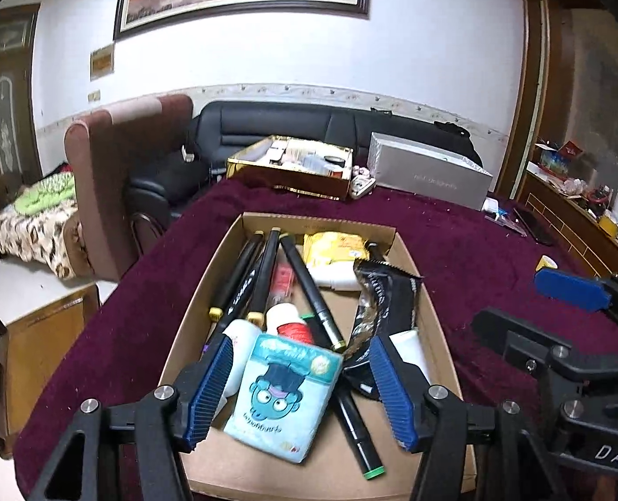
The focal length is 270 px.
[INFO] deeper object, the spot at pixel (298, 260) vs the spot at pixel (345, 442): The spot at pixel (298, 260)
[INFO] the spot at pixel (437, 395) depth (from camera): 0.068 m
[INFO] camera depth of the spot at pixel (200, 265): 0.287 m
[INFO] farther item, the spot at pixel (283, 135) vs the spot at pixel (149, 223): The spot at pixel (283, 135)
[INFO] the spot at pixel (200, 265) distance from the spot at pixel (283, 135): 1.359 m
